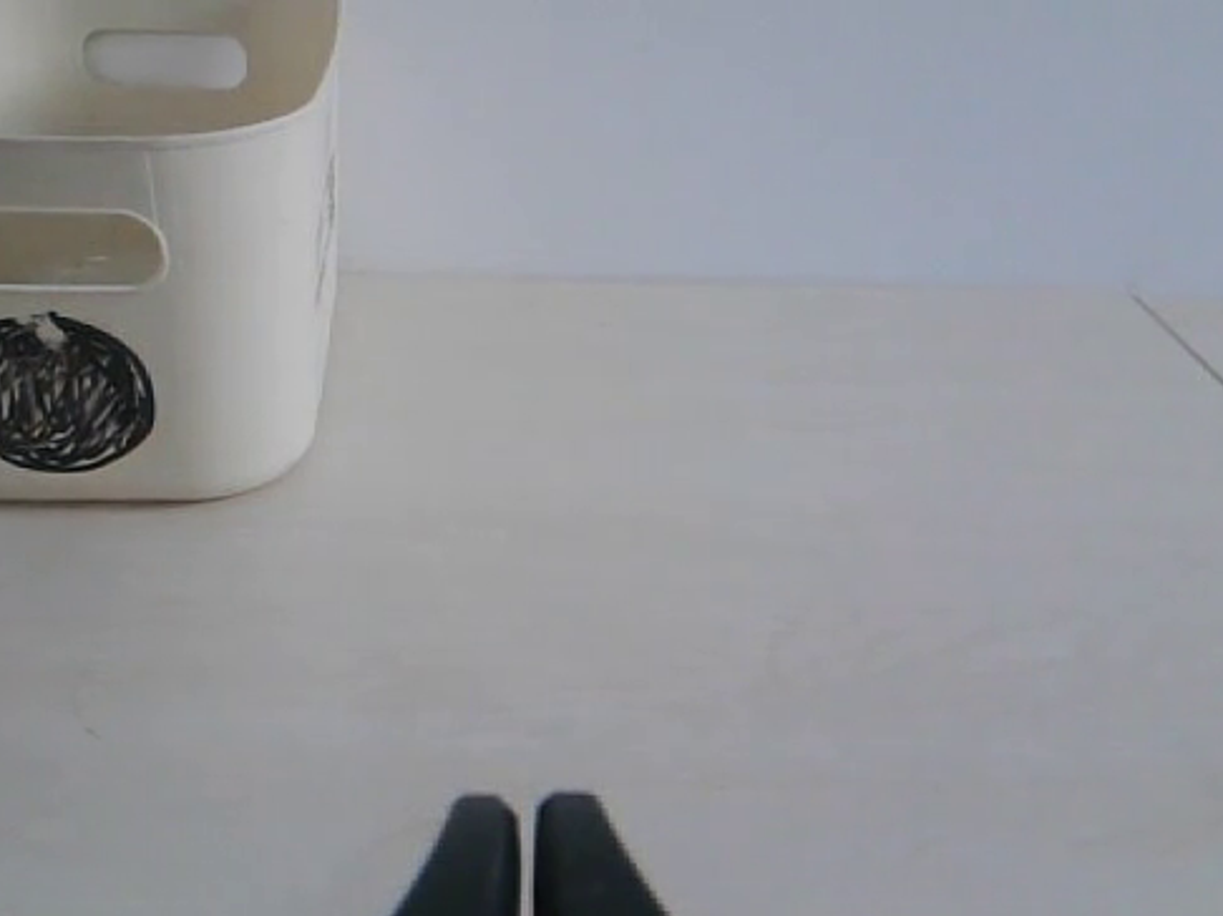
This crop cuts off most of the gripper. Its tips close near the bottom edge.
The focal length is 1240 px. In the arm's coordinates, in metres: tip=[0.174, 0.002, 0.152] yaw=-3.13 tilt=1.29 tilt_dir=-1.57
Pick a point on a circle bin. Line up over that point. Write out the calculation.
Circle bin: at (71, 192)
Going straight down, the gripper lands: below the image
Error right in the image ≈ -0.144 m
Error up in the image ≈ 0.306 m
Image right, in the arm's axes = (cos(yaw), sin(yaw)) = (cos(-3.13), sin(-3.13)) = (-1.000, -0.012)
Image up, in the arm's axes = (-sin(yaw), cos(yaw)) = (0.012, -1.000)
Move = error right × image right + error up × image up = -0.144 × (-1.000, -0.012) + 0.306 × (0.012, -1.000) = (0.148, -0.304) m
Target = tip + move = (0.174, 0.002) + (0.148, -0.304) = (0.322, -0.302) m
Distance to move = √(0.148² + (-0.304)²) = 0.338 m
Already lined up (within 0.02 m)? 0.338 ≥ 0.02, so no
